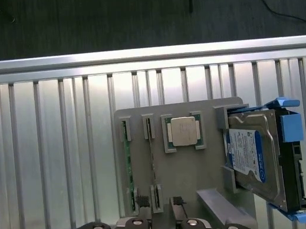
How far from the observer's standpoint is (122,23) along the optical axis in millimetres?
1243

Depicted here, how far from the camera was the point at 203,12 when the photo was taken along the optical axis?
4.205 feet

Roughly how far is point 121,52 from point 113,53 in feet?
0.038

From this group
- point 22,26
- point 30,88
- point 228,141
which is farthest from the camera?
point 22,26

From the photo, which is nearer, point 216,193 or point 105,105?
point 216,193

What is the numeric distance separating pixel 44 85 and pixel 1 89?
0.069 metres

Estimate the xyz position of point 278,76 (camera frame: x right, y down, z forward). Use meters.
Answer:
(0.211, -0.065, 0.394)

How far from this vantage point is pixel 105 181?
367mm

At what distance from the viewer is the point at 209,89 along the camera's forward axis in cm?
38.5

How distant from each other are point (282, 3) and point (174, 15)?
2.046ft

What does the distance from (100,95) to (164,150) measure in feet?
0.445

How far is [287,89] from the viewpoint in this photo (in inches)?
15.36

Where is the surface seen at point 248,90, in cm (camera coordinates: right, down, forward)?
(15.9, -4.0, 38.5)

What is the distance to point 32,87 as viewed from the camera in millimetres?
368

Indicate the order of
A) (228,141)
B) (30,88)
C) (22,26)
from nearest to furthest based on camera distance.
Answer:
1. (228,141)
2. (30,88)
3. (22,26)

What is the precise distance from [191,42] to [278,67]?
92.4 centimetres

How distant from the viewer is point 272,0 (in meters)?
1.317

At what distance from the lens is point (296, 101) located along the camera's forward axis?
0.706 ft

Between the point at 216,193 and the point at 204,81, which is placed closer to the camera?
the point at 216,193

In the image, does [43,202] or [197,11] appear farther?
[197,11]

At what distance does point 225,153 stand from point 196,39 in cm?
101.9

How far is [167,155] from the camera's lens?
1.196ft

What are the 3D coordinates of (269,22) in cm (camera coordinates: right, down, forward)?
(65.3, -51.5, 130.6)
